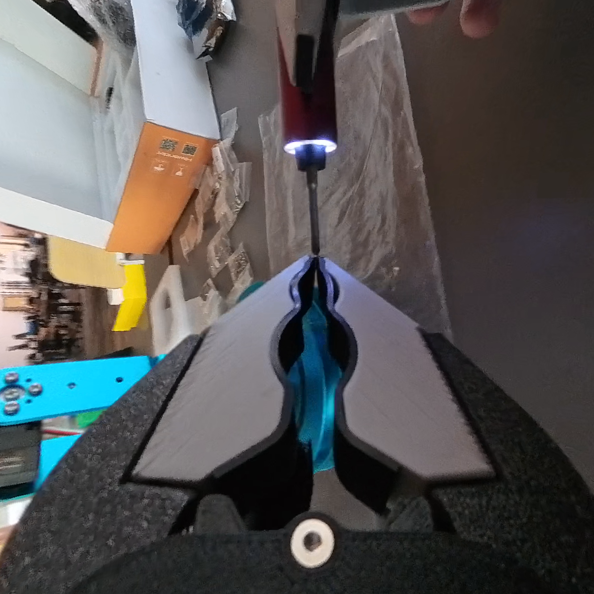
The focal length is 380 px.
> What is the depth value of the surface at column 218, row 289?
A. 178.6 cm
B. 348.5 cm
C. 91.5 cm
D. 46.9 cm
D
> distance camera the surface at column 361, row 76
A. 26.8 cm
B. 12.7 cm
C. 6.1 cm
A
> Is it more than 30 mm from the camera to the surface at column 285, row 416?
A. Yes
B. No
A
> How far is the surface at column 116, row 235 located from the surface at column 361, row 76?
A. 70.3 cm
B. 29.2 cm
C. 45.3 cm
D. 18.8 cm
C
